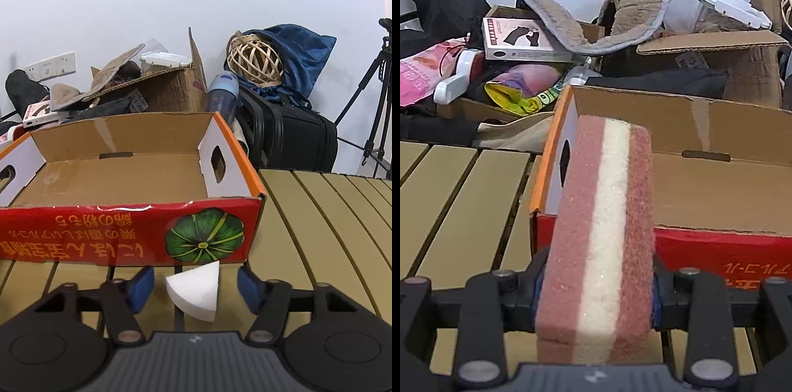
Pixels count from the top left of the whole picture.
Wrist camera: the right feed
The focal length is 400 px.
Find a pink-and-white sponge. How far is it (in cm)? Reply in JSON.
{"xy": [600, 227], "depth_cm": 11.5}
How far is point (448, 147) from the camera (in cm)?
42.0
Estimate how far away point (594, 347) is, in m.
0.089
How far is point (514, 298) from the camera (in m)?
0.094
